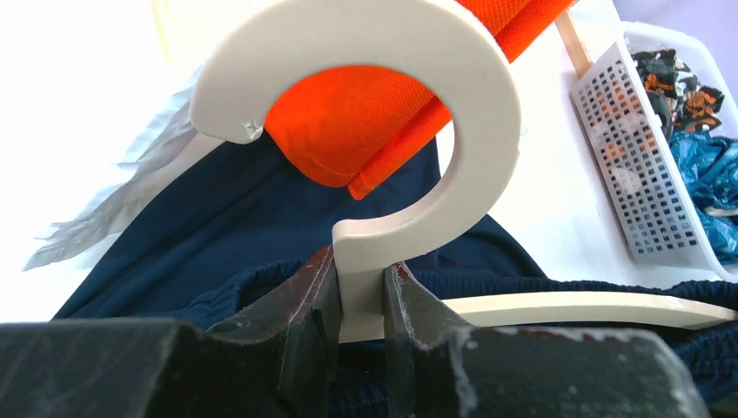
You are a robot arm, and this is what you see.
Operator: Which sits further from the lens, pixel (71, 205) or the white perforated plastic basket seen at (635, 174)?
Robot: the white perforated plastic basket seen at (635, 174)
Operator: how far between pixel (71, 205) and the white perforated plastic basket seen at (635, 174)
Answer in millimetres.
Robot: 578 millimetres
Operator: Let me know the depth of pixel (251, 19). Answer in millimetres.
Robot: 75 millimetres
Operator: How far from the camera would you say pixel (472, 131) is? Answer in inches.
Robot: 3.6 inches
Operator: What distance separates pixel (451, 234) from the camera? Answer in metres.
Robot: 0.115 metres
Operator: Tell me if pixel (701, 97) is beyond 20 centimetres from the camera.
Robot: yes
